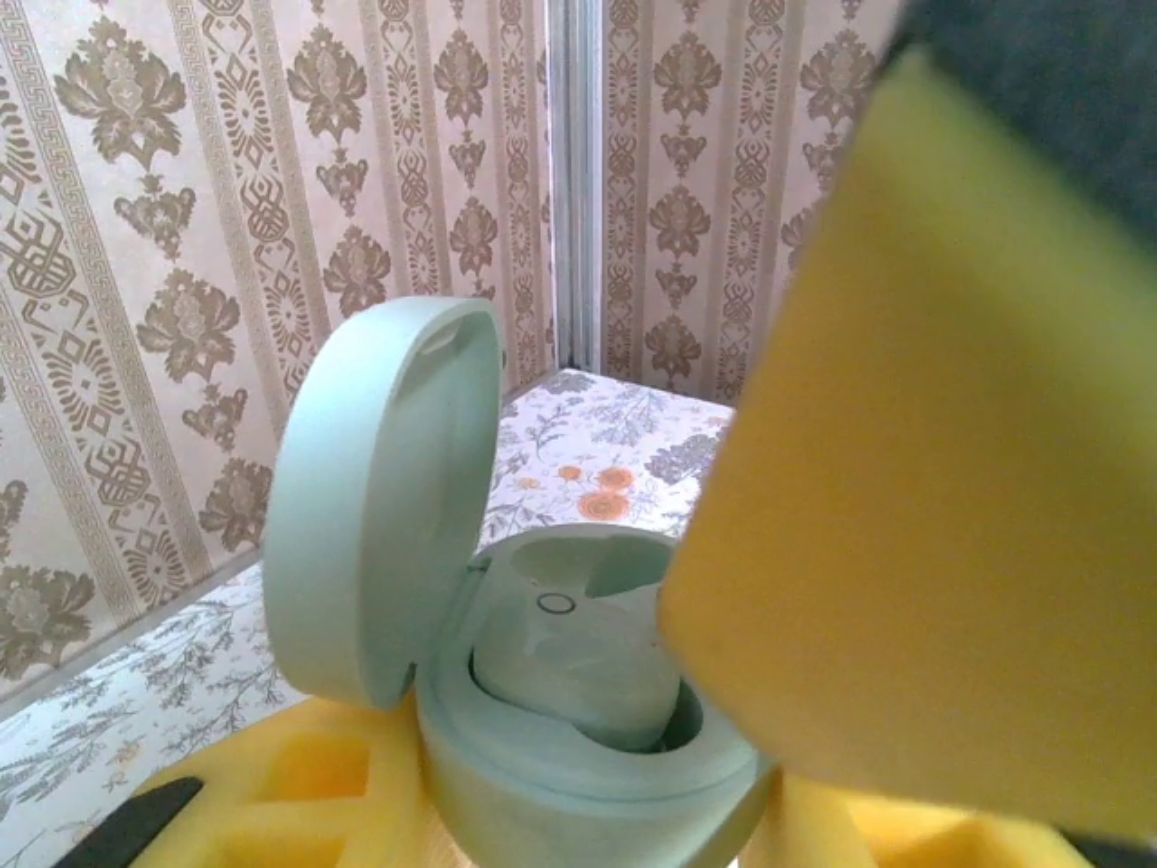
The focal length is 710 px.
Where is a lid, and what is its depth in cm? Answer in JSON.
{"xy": [358, 442], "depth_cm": 5.4}
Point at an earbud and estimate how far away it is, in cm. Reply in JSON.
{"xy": [572, 659], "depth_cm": 6.8}
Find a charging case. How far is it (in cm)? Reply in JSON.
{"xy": [338, 579], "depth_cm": 5.4}
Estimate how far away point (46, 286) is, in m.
0.378
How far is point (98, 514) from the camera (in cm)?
43.0
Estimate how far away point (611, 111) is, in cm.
70.7
